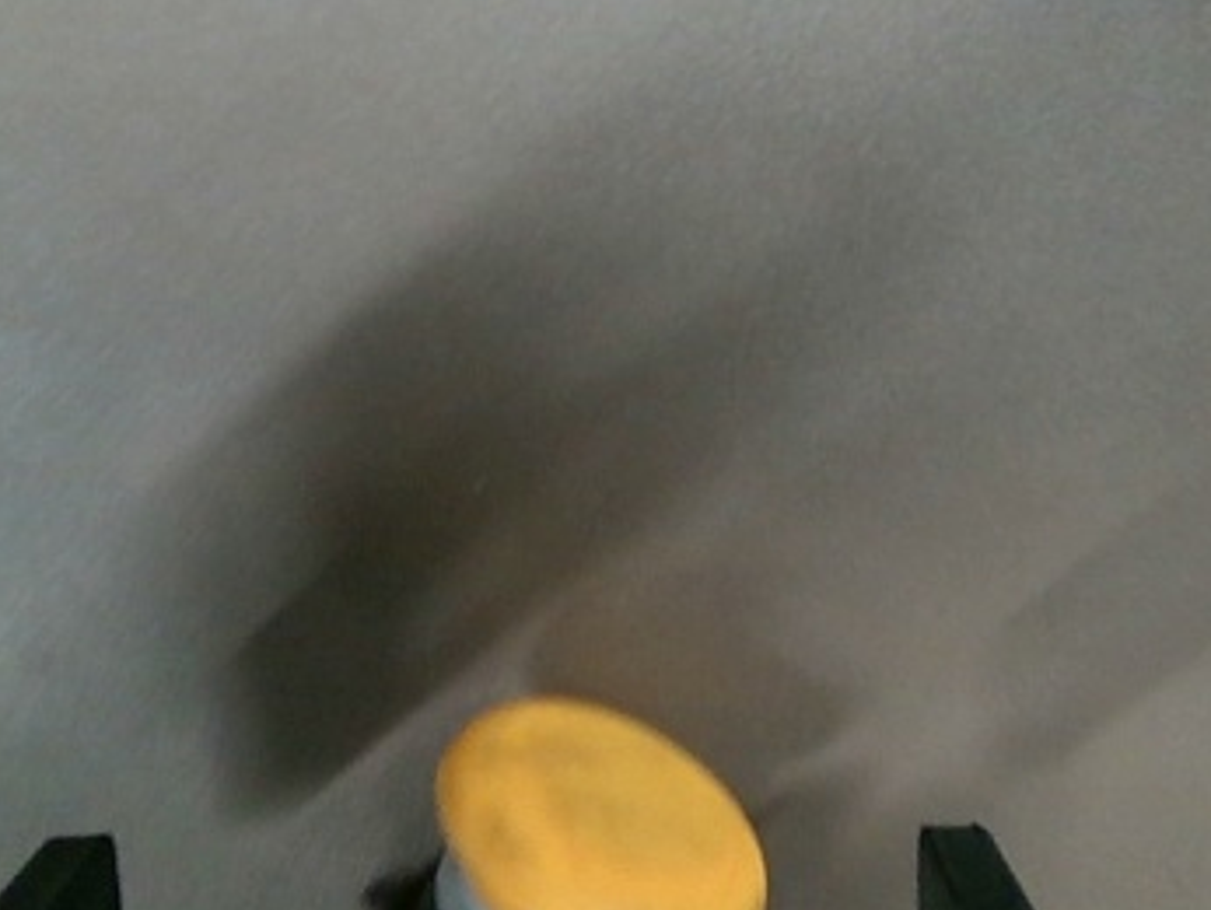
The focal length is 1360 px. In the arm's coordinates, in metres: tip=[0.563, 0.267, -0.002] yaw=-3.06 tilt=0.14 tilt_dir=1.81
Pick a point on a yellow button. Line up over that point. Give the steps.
Yellow button: pixel (607, 848)
Going straight down, the gripper lands at: (520, 855)
Offset right in the picture ~ 0.010 m
Offset up in the picture ~ 0.013 m
Picture right, in the arm's axes = (cos(yaw), sin(yaw)) = (cos(-3.06), sin(-3.06)) = (-0.997, -0.082)
Picture up, in the arm's axes = (-sin(yaw), cos(yaw)) = (0.082, -0.997)
Move = offset right * picture right + offset up * picture up = 0.010 * (-0.997, -0.082) + 0.013 * (0.082, -0.997) = (-0.009, -0.014) m
New position = tip + move = (0.563, 0.267) + (-0.009, -0.014) = (0.554, 0.253) m
Length of the move = sqrt((-0.009)**2 + (-0.014)**2) = 0.017 m
Lined up already (within 0.02 m)? 0.017 < 0.02, so yes
